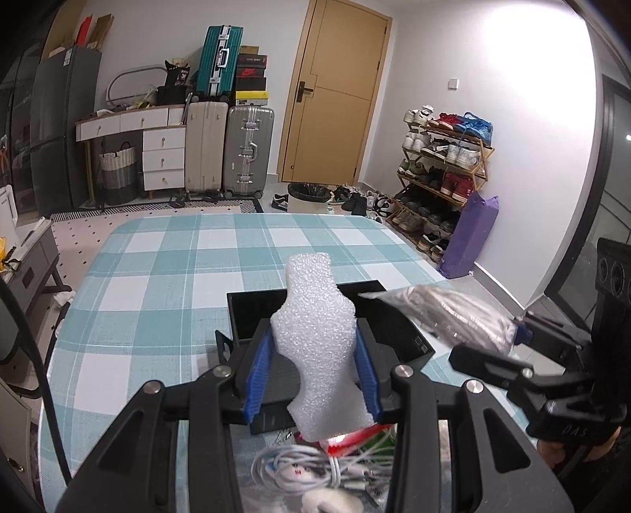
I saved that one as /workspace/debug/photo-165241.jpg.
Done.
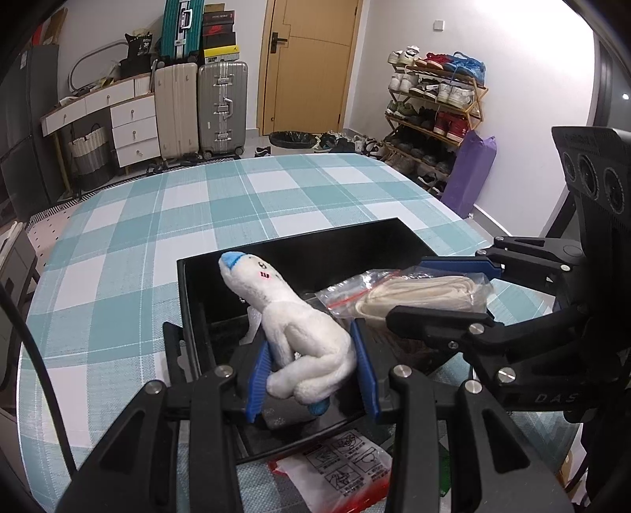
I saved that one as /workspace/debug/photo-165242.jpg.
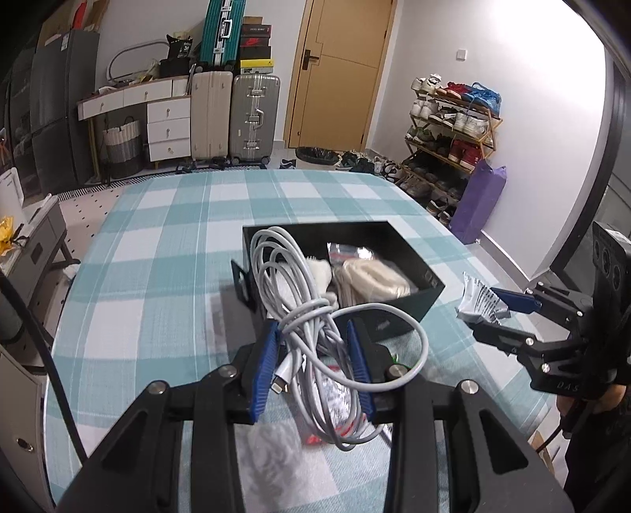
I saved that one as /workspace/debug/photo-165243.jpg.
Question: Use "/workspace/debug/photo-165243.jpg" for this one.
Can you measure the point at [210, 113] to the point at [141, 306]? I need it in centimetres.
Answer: Close to 170.7 cm.

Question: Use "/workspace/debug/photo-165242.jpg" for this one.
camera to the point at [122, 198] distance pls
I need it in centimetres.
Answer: 31.3 cm or so.

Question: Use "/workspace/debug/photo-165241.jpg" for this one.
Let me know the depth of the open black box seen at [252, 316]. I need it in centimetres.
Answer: 24.3 cm or so.

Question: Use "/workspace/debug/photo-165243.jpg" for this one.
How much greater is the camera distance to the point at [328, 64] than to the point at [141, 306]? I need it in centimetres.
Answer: Close to 150.6 cm.

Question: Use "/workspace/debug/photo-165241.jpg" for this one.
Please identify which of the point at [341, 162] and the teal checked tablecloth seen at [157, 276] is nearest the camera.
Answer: The teal checked tablecloth seen at [157, 276] is closer to the camera.

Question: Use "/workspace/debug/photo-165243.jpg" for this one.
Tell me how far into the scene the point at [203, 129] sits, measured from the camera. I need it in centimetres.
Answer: 144.2 cm from the camera.

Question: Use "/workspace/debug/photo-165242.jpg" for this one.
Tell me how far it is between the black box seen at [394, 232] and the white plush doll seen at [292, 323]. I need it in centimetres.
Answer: approx 13.6 cm

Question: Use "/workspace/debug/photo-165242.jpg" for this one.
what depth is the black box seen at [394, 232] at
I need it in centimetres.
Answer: Looks like 19.9 cm.

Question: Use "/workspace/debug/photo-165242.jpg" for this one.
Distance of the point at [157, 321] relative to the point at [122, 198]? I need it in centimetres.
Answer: About 29.0 cm.

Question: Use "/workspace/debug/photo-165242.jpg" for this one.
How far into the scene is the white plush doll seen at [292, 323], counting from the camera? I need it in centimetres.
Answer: That's 10.1 cm.

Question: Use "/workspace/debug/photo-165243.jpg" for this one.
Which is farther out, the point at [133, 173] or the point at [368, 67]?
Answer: The point at [368, 67], it's more distant.

